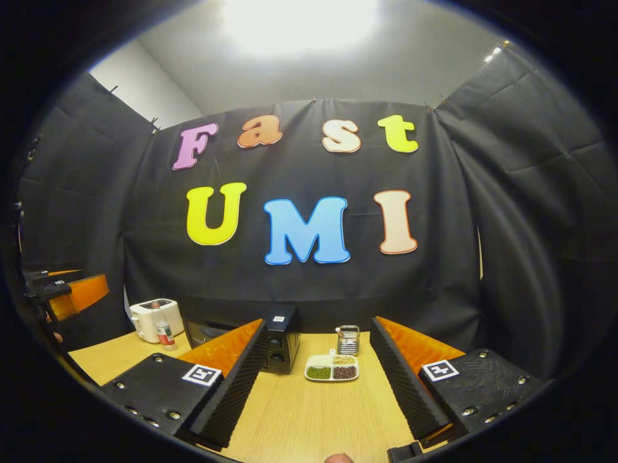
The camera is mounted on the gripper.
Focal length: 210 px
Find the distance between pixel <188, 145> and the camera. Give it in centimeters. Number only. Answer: 97.1
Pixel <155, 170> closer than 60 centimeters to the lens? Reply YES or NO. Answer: NO
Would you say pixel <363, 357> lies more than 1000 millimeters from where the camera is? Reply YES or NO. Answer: NO
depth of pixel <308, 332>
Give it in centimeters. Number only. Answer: 77.1
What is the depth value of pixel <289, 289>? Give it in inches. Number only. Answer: 31.6
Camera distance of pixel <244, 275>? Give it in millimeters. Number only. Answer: 832
